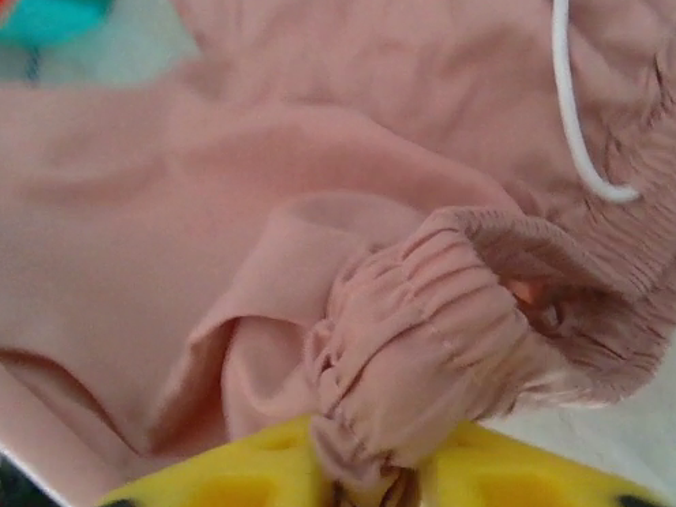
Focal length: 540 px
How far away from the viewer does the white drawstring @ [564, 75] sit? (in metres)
0.208 metres
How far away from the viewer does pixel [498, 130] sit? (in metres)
0.234 metres
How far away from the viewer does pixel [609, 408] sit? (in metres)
0.195 metres
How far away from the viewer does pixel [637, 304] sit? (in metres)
0.185 metres
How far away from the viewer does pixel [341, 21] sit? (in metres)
0.297 metres
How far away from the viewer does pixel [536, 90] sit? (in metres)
0.226 metres
